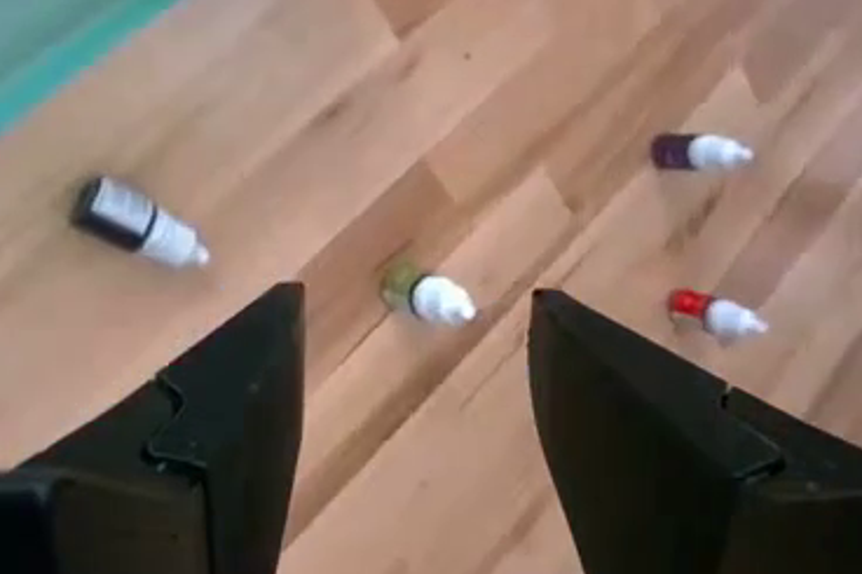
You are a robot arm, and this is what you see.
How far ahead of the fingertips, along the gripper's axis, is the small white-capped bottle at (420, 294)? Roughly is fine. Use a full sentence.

The remaining forward travel before the fingers are even with the small white-capped bottle at (420, 294) is 17 cm.

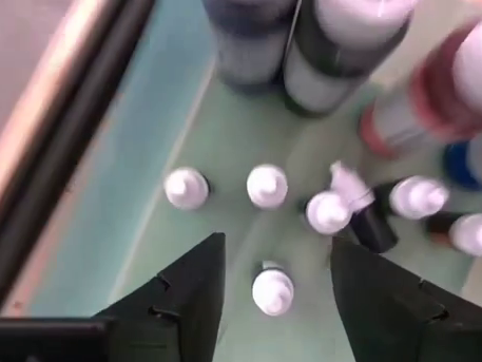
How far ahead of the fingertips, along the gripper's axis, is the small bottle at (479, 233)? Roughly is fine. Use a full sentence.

The remaining forward travel before the fingers are even with the small bottle at (479, 233) is 3 cm.

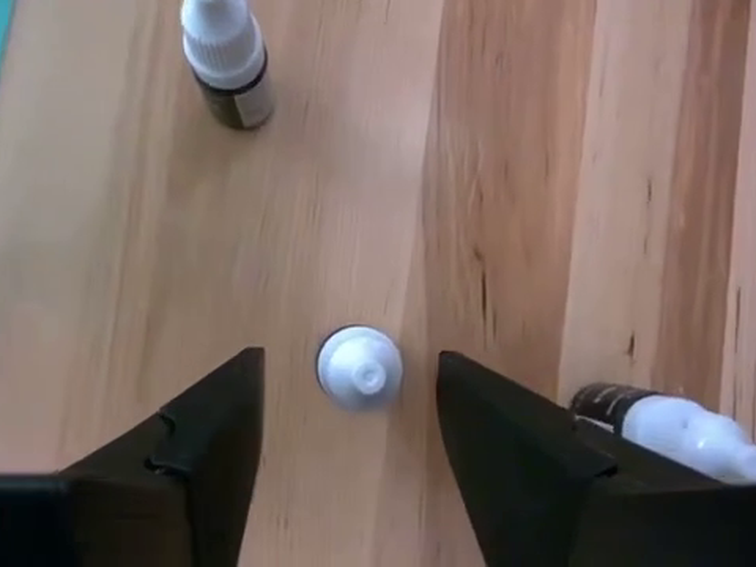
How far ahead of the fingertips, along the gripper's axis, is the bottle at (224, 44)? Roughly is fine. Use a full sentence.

The remaining forward travel before the fingers are even with the bottle at (224, 44) is 2 cm.

